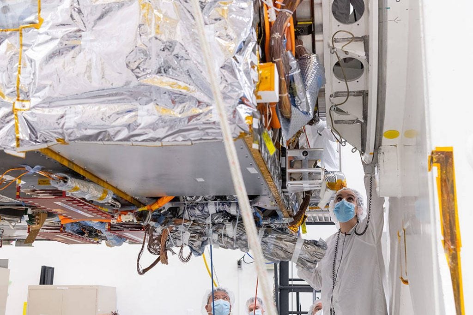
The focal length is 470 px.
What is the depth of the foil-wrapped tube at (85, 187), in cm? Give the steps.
Edge pixels: (50, 179), (112, 198)
Actual span ≈ 29.4 cm
Apparent span = √((112 - 50)² + (198 - 179)²) = 65 px
Depth = focal length × actual span / apparent span = 470 × 29.4 / 65 = 212.6 cm
